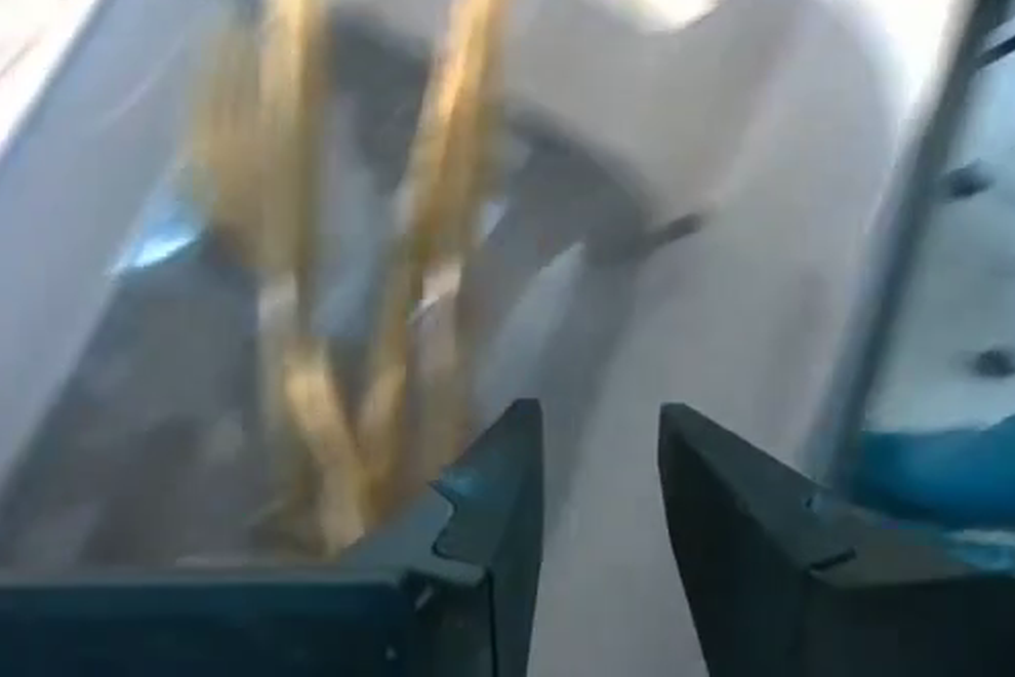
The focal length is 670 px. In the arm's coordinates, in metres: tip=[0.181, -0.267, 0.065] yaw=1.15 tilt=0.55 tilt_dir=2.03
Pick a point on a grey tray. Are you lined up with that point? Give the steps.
Grey tray: at (743, 208)
Going straight down, the gripper lands at: (481, 403)
Error right in the picture ≈ 0.086 m
Error up in the picture ≈ 0.059 m
Picture right, in the arm's axes = (cos(yaw), sin(yaw)) = (cos(1.15), sin(1.15)) = (0.408, 0.913)
Picture up, in the arm's axes = (-sin(yaw), cos(yaw)) = (-0.913, 0.408)
Move = error right · picture right + error up · picture up = 0.086 · (0.408, 0.913) + 0.059 · (-0.913, 0.408) = (-0.019, 0.103) m
Goal = tip + move = (0.181, -0.267) + (-0.019, 0.103) = (0.162, -0.164) m
Distance to move = √((-0.019)² + 0.103²) = 0.105 m
Lined up (within 0.02 m)? 0.105 ≥ 0.02, so no
